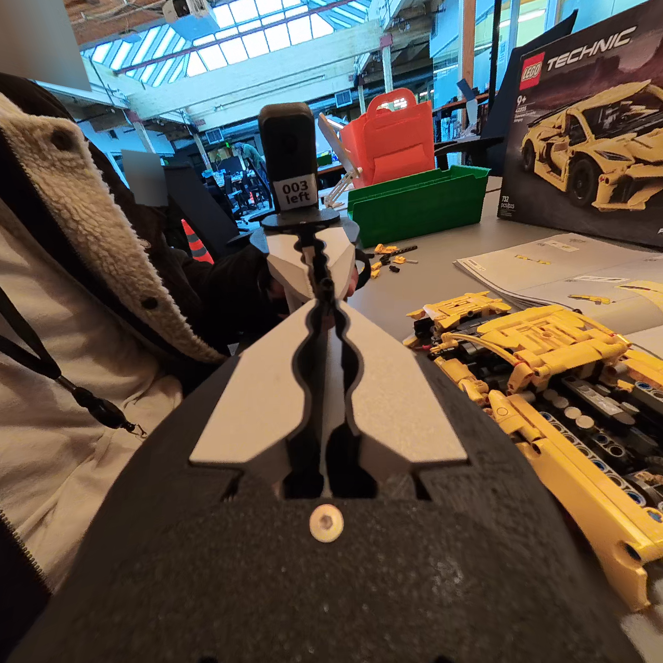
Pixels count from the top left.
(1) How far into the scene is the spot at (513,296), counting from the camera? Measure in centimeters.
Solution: 33.6
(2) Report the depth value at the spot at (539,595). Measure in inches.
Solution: 1.6
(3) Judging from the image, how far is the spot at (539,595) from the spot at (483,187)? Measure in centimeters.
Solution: 68.4
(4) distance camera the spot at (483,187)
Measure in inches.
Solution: 22.4
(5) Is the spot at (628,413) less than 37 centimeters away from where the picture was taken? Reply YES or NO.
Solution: YES
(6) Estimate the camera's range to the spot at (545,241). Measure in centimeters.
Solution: 45.0
